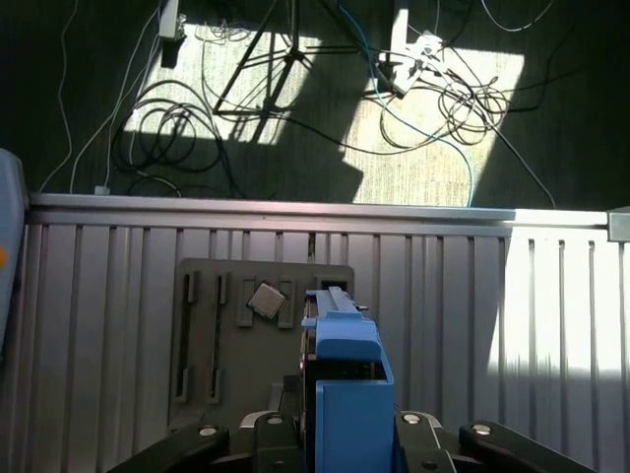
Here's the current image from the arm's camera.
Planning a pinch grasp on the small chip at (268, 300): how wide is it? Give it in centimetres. 3.5 cm
